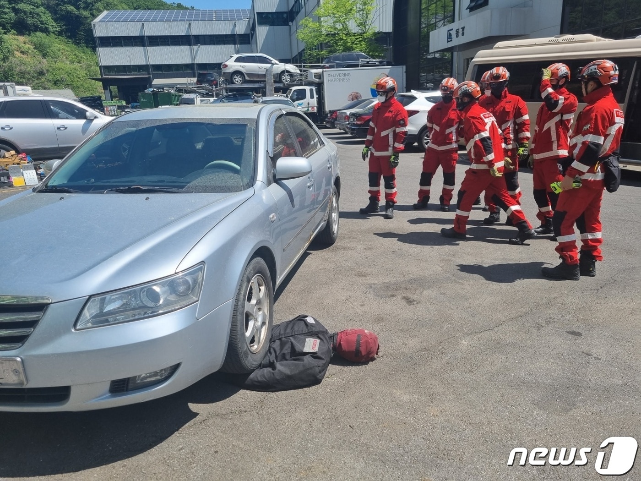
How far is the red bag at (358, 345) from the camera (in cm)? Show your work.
Opposite edges: (332, 346), (379, 346)
Physical size ≈ 32.3 cm
Size in the image = 379 - 332 = 47 px
Focal length ≈ 500 px
Depth = focal length · physical size / size in the image = 500 · 32.3 / 47 = 343.6 cm
